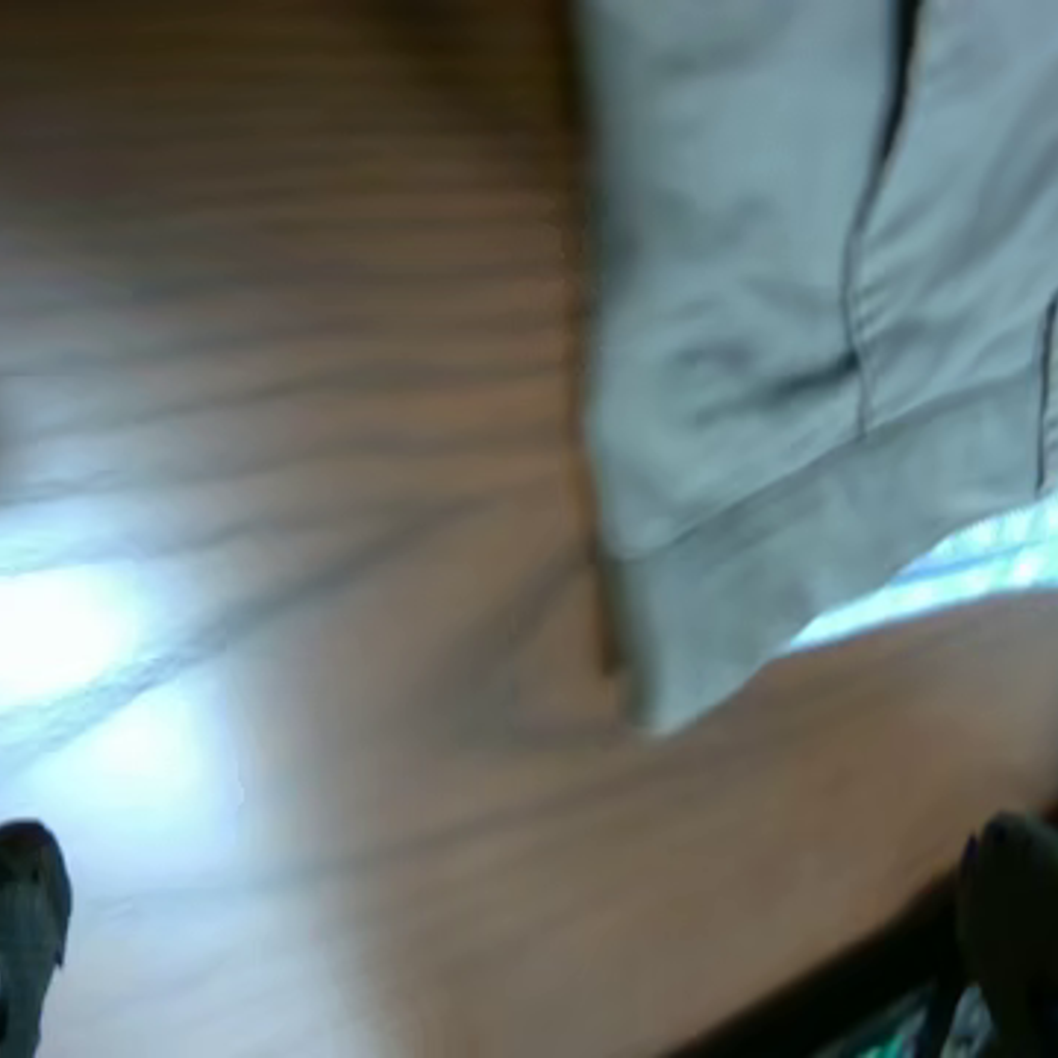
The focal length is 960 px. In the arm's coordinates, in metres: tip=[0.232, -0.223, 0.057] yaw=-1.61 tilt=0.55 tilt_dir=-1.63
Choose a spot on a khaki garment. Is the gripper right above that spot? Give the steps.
Khaki garment: pixel (1027, 251)
Spot straight below the gripper: (279, 575)
Error right in the image ≈ 0.172 m
Error up in the image ≈ 0.035 m
Image right, in the arm's axes = (cos(yaw), sin(yaw)) = (cos(-1.61), sin(-1.61)) = (-0.039, -0.999)
Image up, in the arm's axes = (-sin(yaw), cos(yaw)) = (0.999, -0.039)
Move = error right × image right + error up × image up = 0.172 × (-0.039, -0.999) + 0.035 × (0.999, -0.039) = (0.028, -0.173) m
New position = tip + move = (0.232, -0.223) + (0.028, -0.173) = (0.260, -0.396) m
Length of the move = √(0.028² + (-0.173)²) = 0.175 m
Lined up (within 0.02 m)? 0.175 ≥ 0.02, so no
